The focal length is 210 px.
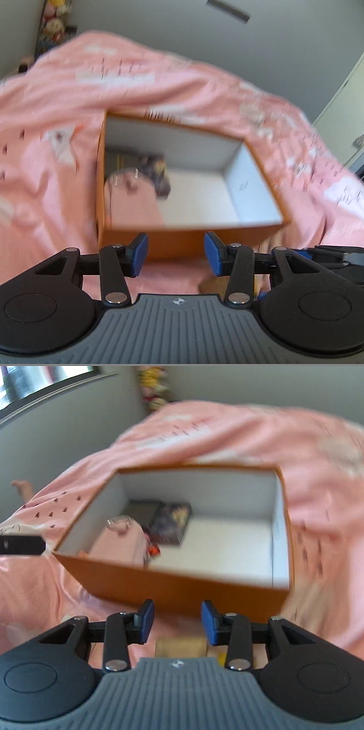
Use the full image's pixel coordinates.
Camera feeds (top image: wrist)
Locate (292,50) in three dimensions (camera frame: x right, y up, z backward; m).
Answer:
(1.189, 1.424, -1.682)

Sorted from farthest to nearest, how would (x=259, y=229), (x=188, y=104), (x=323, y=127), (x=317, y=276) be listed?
1. (x=323, y=127)
2. (x=188, y=104)
3. (x=259, y=229)
4. (x=317, y=276)

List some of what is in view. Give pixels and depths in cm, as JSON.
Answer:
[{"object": "open orange box", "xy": [191, 243], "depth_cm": 26.7}, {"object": "pink bedspread", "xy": [23, 168], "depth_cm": 27.5}, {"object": "pink pouch", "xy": [133, 195], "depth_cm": 30.3}]

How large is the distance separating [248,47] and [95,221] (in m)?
2.165

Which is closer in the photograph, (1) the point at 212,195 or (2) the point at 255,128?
(1) the point at 212,195

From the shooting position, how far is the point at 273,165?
638 millimetres

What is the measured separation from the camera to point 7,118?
299 mm

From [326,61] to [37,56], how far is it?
3.056m

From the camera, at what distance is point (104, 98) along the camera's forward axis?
42.7cm

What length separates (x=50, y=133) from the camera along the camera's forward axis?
0.332 meters

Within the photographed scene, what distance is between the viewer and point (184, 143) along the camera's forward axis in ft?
1.356

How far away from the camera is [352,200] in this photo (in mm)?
470

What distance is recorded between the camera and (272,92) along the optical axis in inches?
81.91

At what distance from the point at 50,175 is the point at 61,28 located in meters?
1.942

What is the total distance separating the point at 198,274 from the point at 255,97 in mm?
1069

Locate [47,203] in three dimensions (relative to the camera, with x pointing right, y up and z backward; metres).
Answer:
(-0.206, -0.032, -0.271)

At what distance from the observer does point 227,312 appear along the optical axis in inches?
2.05

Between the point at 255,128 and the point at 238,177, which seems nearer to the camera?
the point at 238,177
